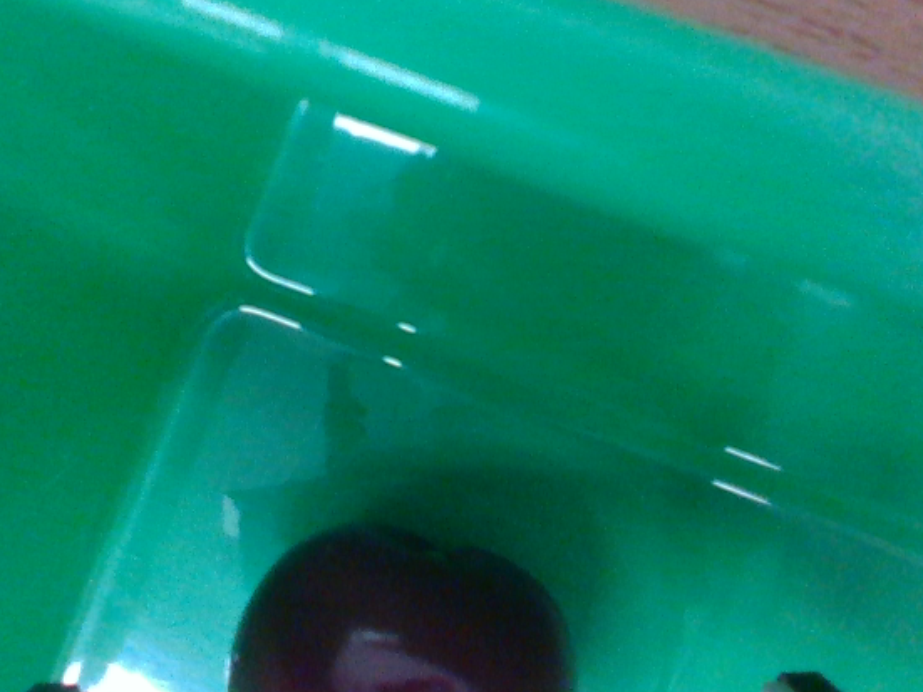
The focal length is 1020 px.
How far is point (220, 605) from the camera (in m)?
0.191
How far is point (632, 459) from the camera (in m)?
0.186
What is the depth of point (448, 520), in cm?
18.8
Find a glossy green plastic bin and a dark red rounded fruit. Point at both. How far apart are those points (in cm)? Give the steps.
Glossy green plastic bin: pixel (304, 225), depth ≈ 18.8 cm
Dark red rounded fruit: pixel (371, 627), depth ≈ 14.8 cm
Gap in the image plane ≈ 6.4 cm
Depth gap = 18.8 − 14.8 = 4.0 cm
Straight-line distance = √(gap in the image plane² + depth gap²) = √(6.4² + 4.0²) = 7.5 cm
